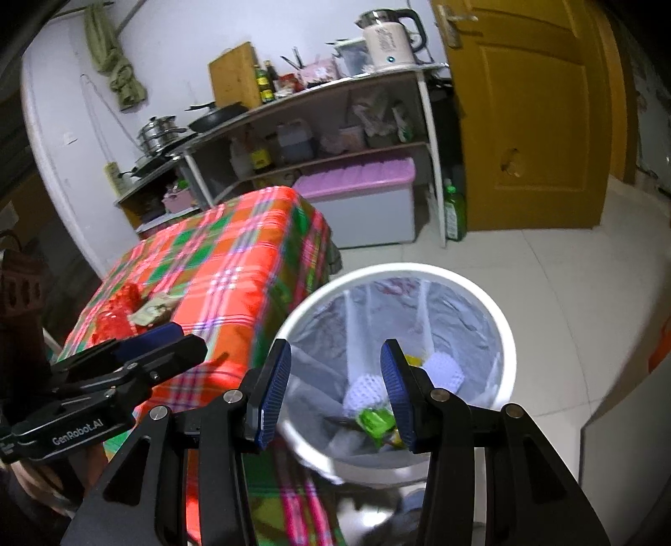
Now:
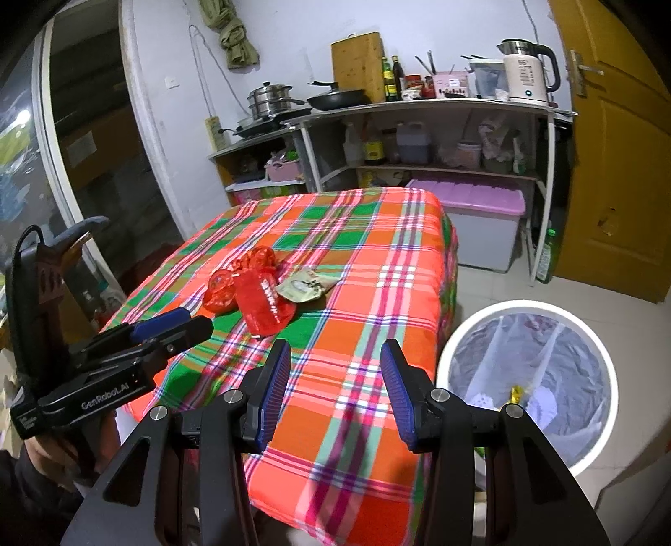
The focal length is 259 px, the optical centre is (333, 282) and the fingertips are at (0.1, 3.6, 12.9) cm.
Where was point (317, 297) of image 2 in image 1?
[159, 317]
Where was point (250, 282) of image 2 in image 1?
[120, 317]
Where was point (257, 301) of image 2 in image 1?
[124, 333]
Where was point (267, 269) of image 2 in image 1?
[133, 302]
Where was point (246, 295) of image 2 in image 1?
[116, 329]
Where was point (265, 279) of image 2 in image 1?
[131, 311]
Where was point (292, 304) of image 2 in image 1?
[144, 328]
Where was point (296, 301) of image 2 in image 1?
[144, 325]
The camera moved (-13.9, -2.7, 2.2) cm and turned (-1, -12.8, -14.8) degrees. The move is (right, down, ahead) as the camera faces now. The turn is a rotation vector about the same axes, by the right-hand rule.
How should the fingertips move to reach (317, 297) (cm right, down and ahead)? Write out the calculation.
Same point in image 1: (159, 317)
Lens distortion: too large to triangulate
Depth: about 29.4 cm
Right of the camera = (x - centre x) * depth / focal length = (317 - 333) * 29.4 / 259 = -1.8 cm
Down from the camera = (y - centre y) * depth / focal length = (297 - 282) * 29.4 / 259 = 1.7 cm
Offset = (right, down, depth) - fingertips = (-1.8, 1.7, 29.4) - (0.1, 3.6, 12.9) = (-1.9, -1.9, 16.5) cm
Is that point where the fingertips would close? no
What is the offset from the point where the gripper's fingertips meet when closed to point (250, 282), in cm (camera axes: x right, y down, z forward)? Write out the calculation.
Same point in image 1: (120, 317)
Lens distortion: too large to triangulate
Depth: about 32.0 cm
Right of the camera: about -10.6 cm
Down from the camera: about -0.1 cm
Offset = (right, down, depth) - fingertips = (-10.6, -0.1, 32.0) - (0.1, 3.6, 12.9) = (-10.7, -3.7, 19.1) cm
Is that point where the fingertips would close? no
